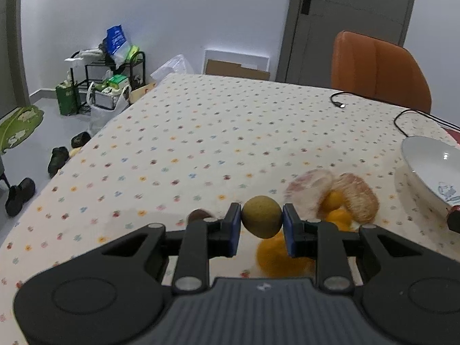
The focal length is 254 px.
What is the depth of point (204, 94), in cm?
45.8
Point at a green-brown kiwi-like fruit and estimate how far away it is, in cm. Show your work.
Pixel: (261, 220)
Edge pixels: (261, 195), (261, 238)
Size in pixels = 238 − 195 = 43 px
Actual size ≈ 2.4 cm
Depth = focal length × actual size ÷ size in pixels = 254 × 2.4 ÷ 43 = 14.2 cm
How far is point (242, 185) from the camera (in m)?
0.267
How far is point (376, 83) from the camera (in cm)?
75.4
